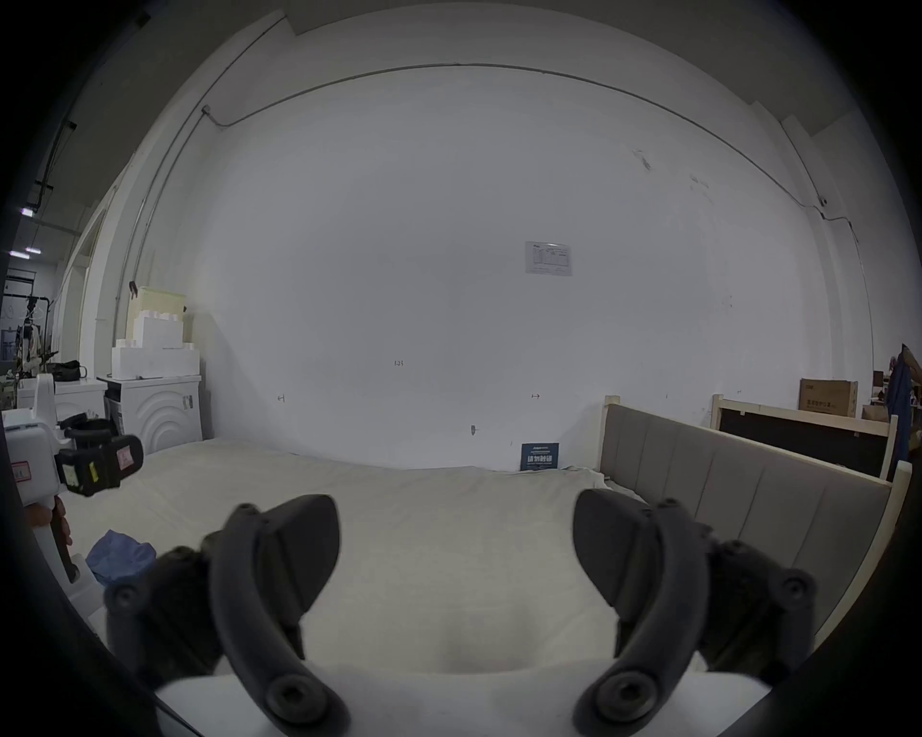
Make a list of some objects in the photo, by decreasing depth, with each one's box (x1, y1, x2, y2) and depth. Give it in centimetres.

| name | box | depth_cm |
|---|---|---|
| dark blue sign | [520, 443, 559, 471] | 119.1 |
| white paper notice | [526, 242, 572, 275] | 117.6 |

